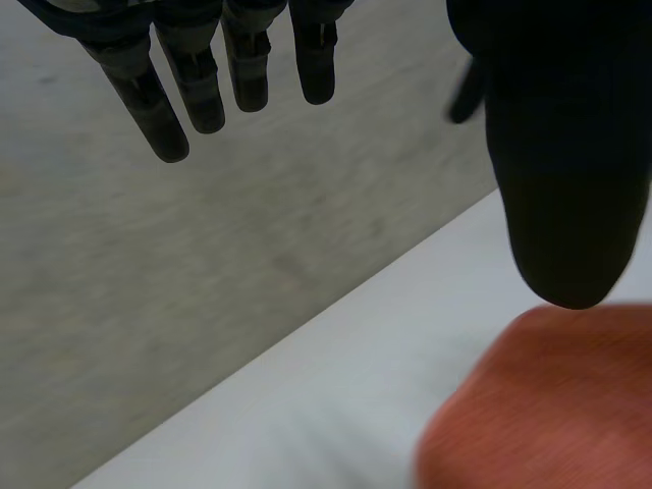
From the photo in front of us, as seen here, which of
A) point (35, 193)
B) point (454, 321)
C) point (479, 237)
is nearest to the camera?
point (454, 321)

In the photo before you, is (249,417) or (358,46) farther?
(358,46)

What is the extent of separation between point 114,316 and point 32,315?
0.099 meters

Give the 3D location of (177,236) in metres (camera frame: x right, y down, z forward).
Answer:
(-0.223, -0.017, 0.598)

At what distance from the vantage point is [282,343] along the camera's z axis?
2.108 feet

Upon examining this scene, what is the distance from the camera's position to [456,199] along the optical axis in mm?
799

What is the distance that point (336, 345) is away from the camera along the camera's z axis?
535 mm

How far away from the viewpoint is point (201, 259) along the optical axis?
61.2 cm

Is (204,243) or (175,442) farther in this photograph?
(204,243)

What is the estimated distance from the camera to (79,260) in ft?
1.801

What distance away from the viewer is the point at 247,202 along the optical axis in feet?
2.092

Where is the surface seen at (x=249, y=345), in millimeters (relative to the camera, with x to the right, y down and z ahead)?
(-125, 157, 641)

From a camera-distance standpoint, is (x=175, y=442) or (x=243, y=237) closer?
(x=175, y=442)

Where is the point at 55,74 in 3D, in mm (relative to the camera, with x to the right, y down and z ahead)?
(-366, -234, 535)

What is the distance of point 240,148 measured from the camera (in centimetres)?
63.2

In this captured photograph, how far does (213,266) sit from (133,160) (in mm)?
191

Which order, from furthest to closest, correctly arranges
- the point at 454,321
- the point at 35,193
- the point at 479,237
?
the point at 479,237, the point at 35,193, the point at 454,321

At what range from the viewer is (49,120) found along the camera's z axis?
0.532 meters

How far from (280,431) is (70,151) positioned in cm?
46.1

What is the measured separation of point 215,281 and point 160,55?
345 mm

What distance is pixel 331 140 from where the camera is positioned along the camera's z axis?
692 millimetres

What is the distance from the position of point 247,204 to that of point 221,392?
0.948 feet

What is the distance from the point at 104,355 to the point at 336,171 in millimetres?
458
